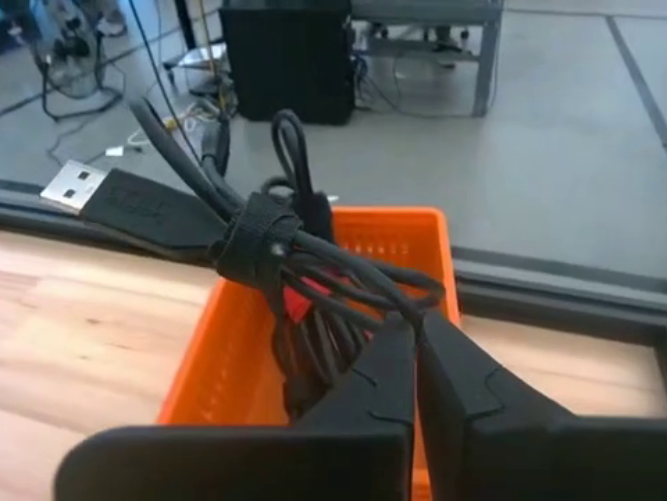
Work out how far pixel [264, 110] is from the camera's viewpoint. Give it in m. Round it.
2.46 m
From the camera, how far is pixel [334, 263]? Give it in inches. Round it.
5 in
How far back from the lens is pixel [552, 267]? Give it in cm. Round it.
152 cm
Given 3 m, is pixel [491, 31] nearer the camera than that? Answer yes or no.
yes
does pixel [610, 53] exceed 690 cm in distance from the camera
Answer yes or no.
no
